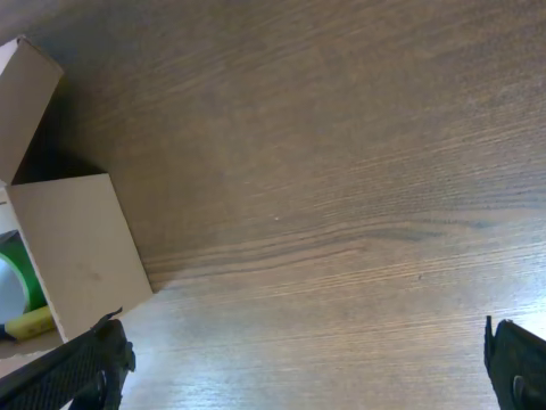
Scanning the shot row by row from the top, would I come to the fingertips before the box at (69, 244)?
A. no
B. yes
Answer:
A
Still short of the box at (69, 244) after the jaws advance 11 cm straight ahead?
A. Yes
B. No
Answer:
A
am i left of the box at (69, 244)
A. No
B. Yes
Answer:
A
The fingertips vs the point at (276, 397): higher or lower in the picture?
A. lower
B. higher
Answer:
B
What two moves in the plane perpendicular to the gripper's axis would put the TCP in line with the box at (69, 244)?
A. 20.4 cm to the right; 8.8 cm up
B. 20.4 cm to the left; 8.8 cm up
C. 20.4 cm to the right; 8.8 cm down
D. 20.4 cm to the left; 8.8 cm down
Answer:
D
